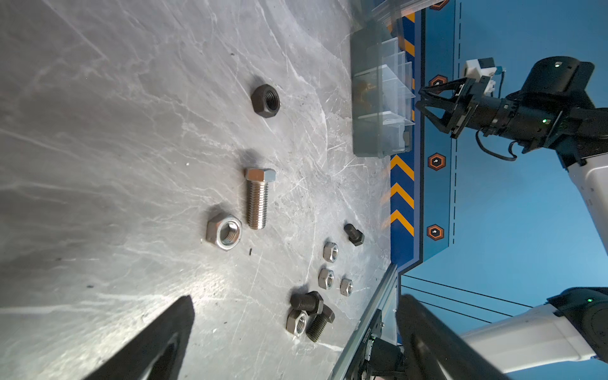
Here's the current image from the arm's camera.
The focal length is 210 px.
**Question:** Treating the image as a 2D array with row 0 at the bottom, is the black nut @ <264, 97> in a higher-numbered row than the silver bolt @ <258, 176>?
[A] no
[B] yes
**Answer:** [B] yes

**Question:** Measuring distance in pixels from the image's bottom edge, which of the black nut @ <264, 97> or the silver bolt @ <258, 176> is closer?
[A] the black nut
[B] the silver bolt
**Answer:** [B] the silver bolt

